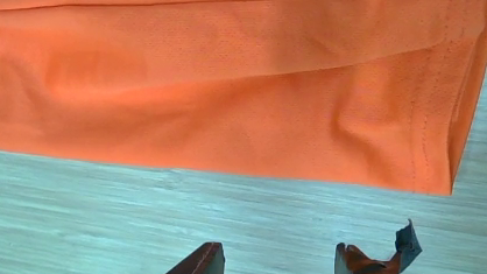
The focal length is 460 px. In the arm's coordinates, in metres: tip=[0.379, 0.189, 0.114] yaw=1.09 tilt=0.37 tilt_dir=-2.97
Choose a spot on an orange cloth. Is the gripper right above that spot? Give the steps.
Orange cloth: pixel (293, 47)
Where the gripper would land: (320, 139)
Offset right in the picture ≈ -0.013 m
Offset up in the picture ≈ 0.044 m
Picture right, in the arm's axes = (cos(yaw), sin(yaw)) = (cos(1.09), sin(1.09)) = (0.462, 0.887)
Picture up, in the arm's axes = (-sin(yaw), cos(yaw)) = (-0.887, 0.462)
Move = offset right · picture right + offset up · picture up = -0.013 · (0.462, 0.887) + 0.044 · (-0.887, 0.462) = (-0.045, 0.009) m
Goal = tip + move = (0.379, 0.189) + (-0.045, 0.009) = (0.334, 0.198) m
Length of the move = √((-0.045)² + 0.009²) = 0.046 m
Lined up (within 0.02 m)? 0.046 ≥ 0.02, so no
